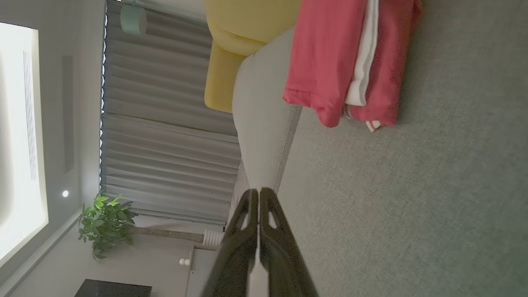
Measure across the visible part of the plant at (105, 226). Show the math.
True size ≈ 71.0 cm
Edges: (102, 258), (109, 202)
Size in pixels = sqrt((109 - 102)^2 + (258 - 202)^2) = 56 px
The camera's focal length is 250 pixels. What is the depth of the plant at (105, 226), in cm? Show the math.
Depth = focal length * true size / size in pixels = 250 * 71.0 / 56 = 317.0 cm
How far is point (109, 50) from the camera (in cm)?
325.3
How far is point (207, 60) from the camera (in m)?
3.38
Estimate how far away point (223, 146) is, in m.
3.81
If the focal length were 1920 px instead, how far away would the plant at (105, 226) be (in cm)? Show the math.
Depth = focal length * true size / size in pixels = 1920 * 71.0 / 56 = 2434.3 cm
